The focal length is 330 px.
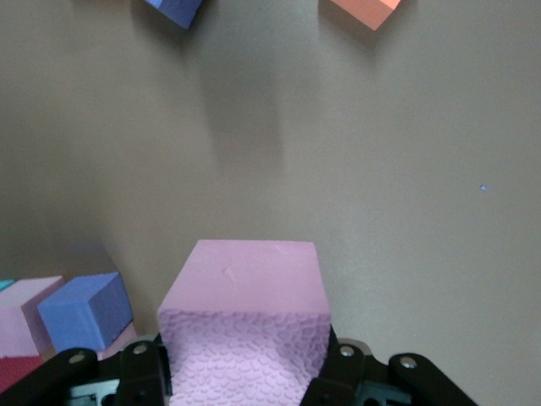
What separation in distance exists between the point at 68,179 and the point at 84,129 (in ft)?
0.193

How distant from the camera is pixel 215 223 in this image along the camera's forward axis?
0.346 meters

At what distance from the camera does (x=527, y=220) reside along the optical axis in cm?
31.4

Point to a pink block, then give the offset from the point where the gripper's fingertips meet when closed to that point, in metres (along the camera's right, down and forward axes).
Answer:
(245, 326), offset (0.001, -0.021, -0.053)

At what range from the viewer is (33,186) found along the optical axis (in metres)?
0.355

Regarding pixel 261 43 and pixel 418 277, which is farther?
pixel 418 277

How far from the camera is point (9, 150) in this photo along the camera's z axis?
1.135 ft

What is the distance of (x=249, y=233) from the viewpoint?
345 mm

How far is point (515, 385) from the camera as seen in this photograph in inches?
14.33

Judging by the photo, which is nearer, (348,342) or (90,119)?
(348,342)

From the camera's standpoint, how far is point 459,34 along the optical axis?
0.277 meters

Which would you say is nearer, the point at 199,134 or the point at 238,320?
the point at 238,320

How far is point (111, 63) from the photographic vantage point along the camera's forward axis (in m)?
0.312

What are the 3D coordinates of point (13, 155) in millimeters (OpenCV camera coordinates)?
(-278, -55, 347)

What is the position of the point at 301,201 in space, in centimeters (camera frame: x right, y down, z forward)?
(2.8, -0.5, 33.1)

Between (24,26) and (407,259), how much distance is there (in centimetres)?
43.8

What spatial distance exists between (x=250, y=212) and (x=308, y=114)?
11.3 cm

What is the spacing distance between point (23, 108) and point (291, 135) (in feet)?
0.904
